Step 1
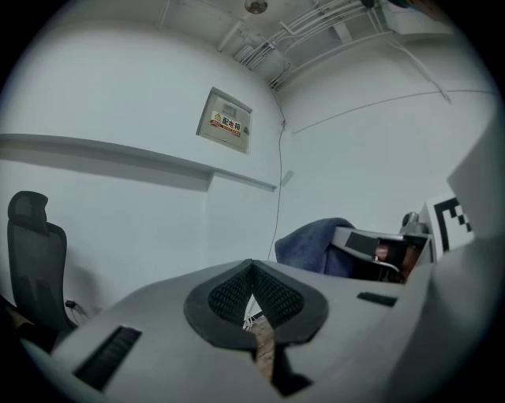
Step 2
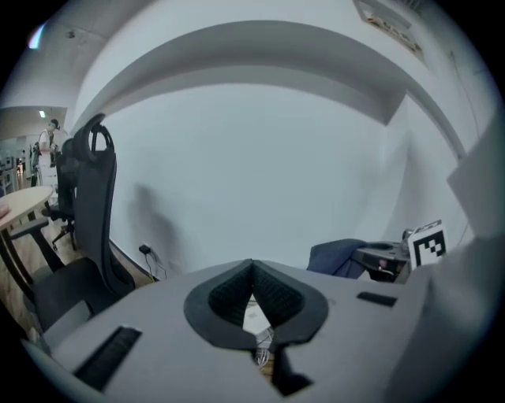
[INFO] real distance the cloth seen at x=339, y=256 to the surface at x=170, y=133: 70.6 centimeters
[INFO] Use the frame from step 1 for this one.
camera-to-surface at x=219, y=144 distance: 81.4 centimeters
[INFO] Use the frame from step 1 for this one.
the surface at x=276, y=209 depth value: 128.7 centimeters
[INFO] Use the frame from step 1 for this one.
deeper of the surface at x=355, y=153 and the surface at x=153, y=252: the surface at x=355, y=153
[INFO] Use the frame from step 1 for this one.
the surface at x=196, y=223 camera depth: 85.1 centimeters
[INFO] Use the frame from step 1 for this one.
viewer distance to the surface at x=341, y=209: 81.9 centimeters
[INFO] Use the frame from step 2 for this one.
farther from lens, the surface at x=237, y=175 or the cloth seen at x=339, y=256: the surface at x=237, y=175
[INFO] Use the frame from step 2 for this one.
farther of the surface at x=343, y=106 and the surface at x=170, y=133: the surface at x=170, y=133
